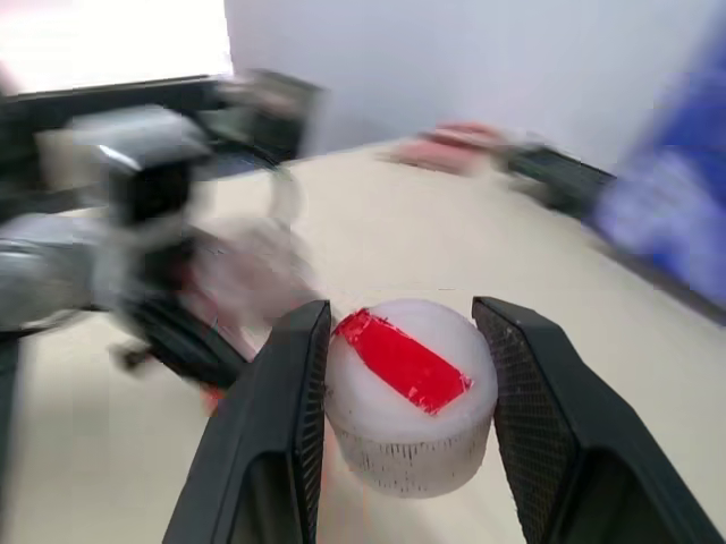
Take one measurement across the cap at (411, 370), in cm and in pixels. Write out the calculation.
Real span ≈ 3.9 cm
Endpoints: (411, 299), (411, 496)
Span in the image = 496 − 299 = 197 px
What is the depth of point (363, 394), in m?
0.08
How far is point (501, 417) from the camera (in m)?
0.08
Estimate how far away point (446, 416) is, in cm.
7.7
